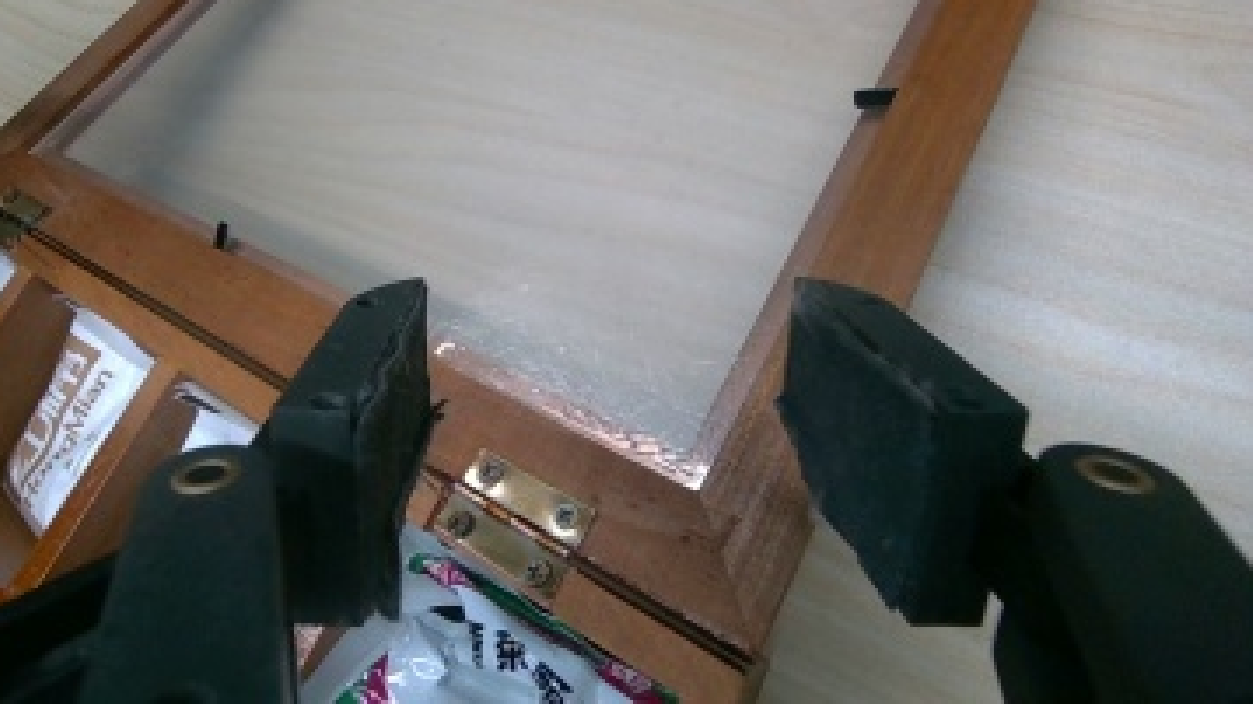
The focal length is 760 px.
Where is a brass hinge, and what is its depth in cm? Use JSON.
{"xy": [509, 520], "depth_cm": 12.5}
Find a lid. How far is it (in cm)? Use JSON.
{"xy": [488, 78], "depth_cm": 23.4}
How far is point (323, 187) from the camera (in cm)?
24.0
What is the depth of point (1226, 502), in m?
0.135
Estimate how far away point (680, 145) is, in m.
0.202
